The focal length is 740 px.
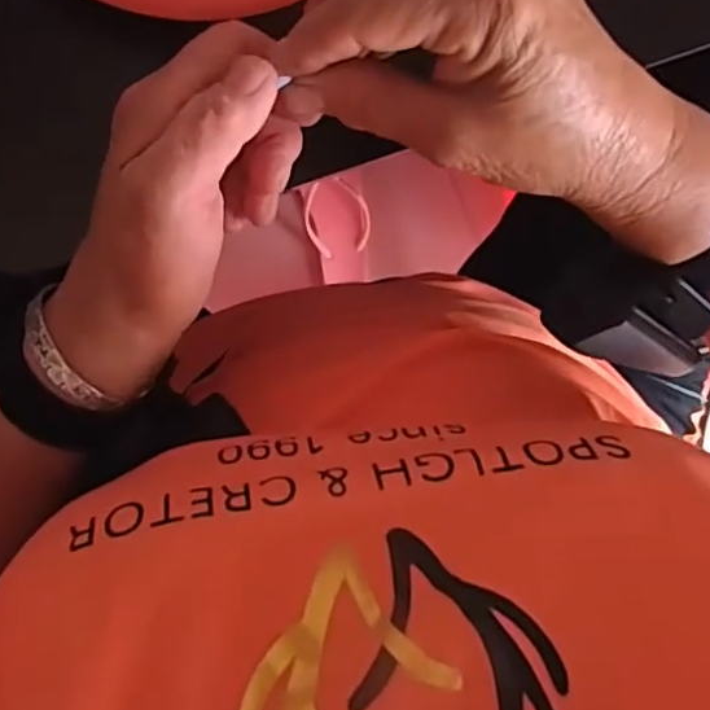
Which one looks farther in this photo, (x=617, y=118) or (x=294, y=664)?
(x=617, y=118)

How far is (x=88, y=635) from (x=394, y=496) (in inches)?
3.54

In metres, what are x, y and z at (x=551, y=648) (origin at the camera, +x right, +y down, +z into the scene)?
(0.047, 0.069, 0.198)

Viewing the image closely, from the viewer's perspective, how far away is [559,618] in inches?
8.01

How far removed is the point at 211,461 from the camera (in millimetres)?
244

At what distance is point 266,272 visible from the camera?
3.418 ft

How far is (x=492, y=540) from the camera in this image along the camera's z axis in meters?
0.22

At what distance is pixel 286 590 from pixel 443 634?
0.04m

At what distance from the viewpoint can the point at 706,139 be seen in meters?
0.25

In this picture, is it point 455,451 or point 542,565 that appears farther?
point 455,451

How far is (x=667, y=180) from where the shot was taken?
0.24 meters

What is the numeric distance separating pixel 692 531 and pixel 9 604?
186mm

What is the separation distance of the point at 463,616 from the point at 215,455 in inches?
3.62

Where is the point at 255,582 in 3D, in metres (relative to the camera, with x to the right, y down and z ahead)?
(-0.027, 0.059, 0.210)

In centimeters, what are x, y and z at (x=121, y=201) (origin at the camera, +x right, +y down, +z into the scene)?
(-7.3, -4.8, 22.1)

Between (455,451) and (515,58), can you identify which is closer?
(515,58)

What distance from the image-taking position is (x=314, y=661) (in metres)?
0.20

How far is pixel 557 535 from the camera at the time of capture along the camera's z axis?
0.22 m

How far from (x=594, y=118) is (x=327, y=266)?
85.0 centimetres

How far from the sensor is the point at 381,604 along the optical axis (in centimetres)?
20.5

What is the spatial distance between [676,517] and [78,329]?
19.1cm
